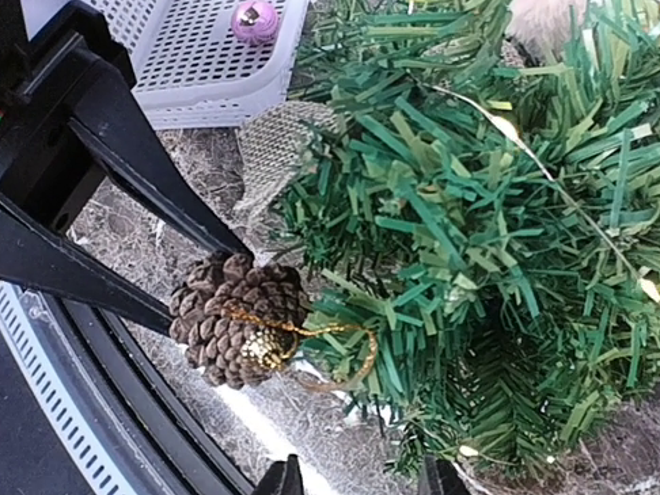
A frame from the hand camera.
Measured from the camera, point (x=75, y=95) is 11.8 cm away.
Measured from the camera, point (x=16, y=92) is 11.4 cm away.
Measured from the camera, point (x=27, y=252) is 11.3 cm away.
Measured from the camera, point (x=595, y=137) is 9.5 cm away.
